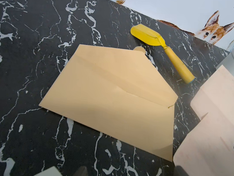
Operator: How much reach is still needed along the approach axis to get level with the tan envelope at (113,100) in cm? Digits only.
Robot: 15.1
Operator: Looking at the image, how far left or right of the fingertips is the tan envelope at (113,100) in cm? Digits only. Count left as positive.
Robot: +3.1
